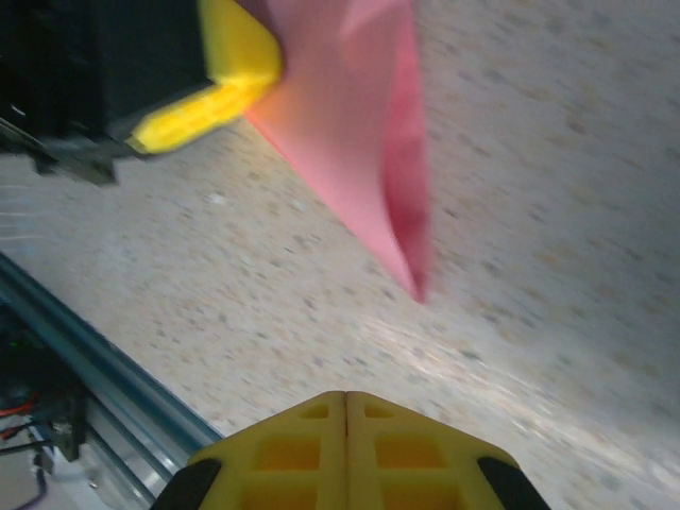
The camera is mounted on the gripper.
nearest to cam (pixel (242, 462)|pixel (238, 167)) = pixel (242, 462)
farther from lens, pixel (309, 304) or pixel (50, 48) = pixel (309, 304)
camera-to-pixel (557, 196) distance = 4.4 in
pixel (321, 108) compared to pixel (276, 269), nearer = pixel (321, 108)
